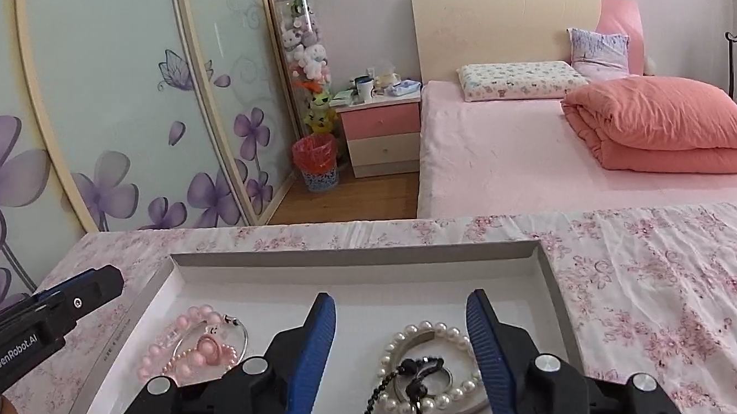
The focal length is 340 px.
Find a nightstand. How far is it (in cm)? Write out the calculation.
Pixel: (381, 130)
Edge pixels: (377, 96), (385, 174)
Size in the image = √((385 - 377)² + (174 - 96)²) = 78 px
Real size ≈ 45.5 cm
Depth = focal length · real size / size in the image = 340 · 45.5 / 78 = 198.3 cm
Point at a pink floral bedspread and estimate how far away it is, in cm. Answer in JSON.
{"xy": [642, 299], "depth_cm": 19.9}
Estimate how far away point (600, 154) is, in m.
0.973
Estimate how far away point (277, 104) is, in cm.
195.2
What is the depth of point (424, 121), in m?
1.505
